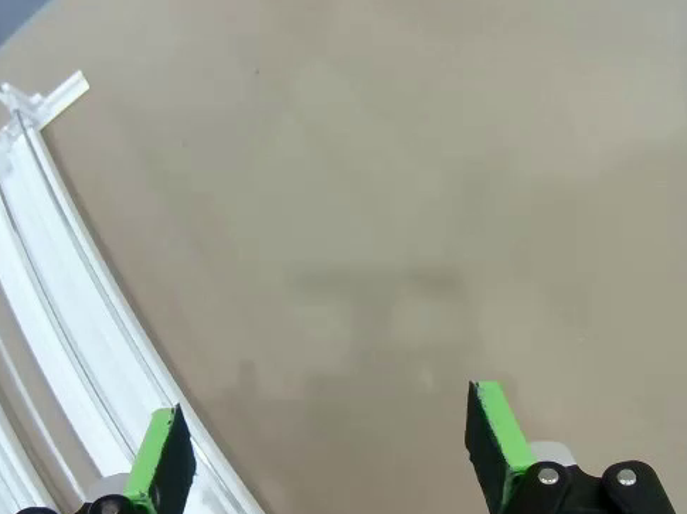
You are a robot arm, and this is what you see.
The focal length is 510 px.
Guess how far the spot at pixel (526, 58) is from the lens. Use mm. The depth is 252 mm.
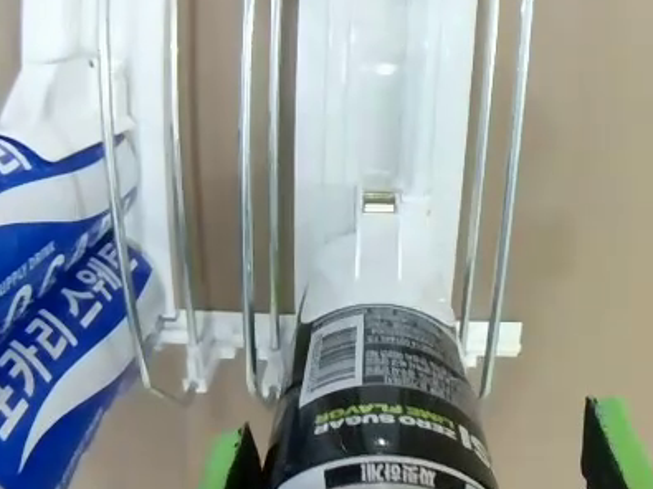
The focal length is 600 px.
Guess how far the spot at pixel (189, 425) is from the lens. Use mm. The depth is 284 mm.
